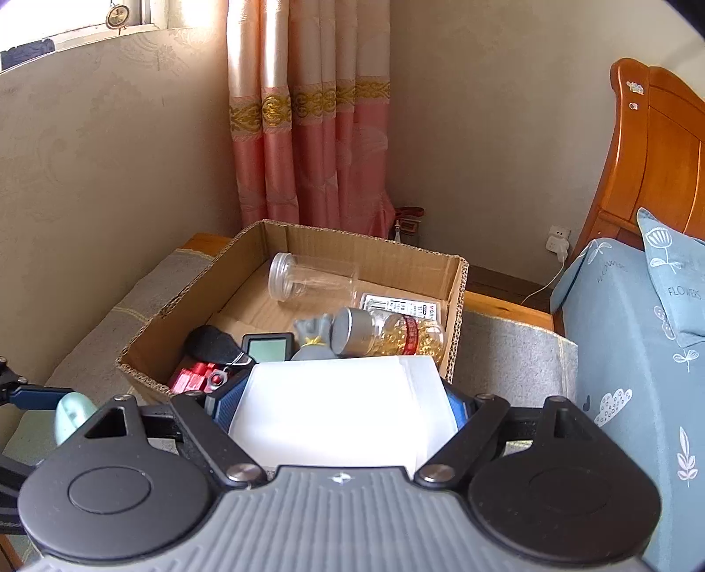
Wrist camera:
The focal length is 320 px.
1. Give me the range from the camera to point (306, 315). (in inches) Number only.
14.0
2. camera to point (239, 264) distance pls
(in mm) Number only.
375
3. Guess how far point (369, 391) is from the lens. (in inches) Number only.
4.2
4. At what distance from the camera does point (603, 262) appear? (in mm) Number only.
697
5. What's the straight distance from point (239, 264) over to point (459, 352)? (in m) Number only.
0.270
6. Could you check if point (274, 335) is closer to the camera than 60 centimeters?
Yes
